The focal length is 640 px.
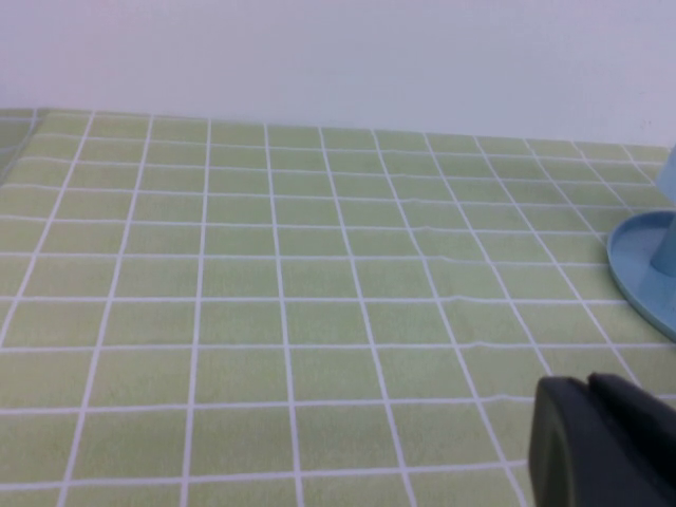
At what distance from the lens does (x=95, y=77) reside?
57.8 centimetres

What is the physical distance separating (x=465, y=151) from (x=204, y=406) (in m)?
0.39

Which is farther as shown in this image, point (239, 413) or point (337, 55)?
point (337, 55)

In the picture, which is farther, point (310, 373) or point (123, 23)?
point (123, 23)

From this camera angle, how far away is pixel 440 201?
0.53m

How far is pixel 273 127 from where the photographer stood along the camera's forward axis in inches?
24.39

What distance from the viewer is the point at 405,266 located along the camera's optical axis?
44.7 centimetres

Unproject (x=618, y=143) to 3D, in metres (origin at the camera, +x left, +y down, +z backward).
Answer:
(-0.289, -0.120, -0.671)

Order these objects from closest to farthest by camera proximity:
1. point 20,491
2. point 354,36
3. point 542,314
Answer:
point 20,491 → point 542,314 → point 354,36

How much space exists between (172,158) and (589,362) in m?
0.36

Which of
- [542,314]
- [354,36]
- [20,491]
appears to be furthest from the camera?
[354,36]

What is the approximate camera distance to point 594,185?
0.58 m

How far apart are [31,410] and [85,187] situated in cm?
22.4

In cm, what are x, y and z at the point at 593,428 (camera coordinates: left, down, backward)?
(-3.6, 2.4, -9.3)

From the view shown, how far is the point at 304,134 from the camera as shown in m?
0.61

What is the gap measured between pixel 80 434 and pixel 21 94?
38.7 centimetres

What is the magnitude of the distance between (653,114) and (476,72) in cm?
20.2

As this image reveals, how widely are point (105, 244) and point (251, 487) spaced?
21.8 centimetres

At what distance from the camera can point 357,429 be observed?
0.33 m

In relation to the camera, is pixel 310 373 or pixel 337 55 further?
pixel 337 55

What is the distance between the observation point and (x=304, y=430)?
322mm

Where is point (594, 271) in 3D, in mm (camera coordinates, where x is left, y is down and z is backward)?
(-183, 9, -463)

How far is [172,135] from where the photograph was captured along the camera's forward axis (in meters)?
0.58
